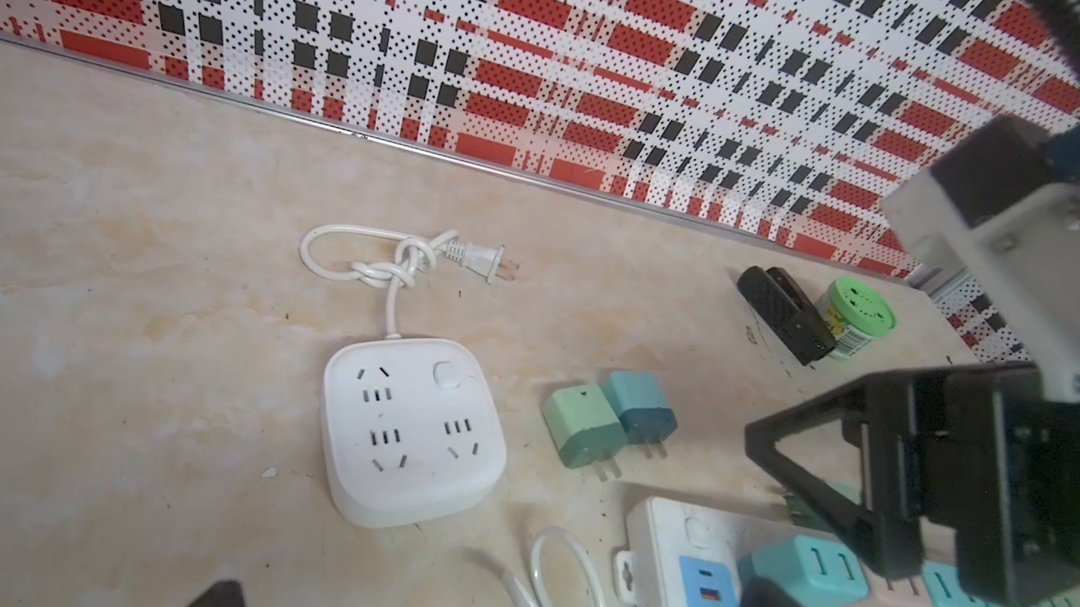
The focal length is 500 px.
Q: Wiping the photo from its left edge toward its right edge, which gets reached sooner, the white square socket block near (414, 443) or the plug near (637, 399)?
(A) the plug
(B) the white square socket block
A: B
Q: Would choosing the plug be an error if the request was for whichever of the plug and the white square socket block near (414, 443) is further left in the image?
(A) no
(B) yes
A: B
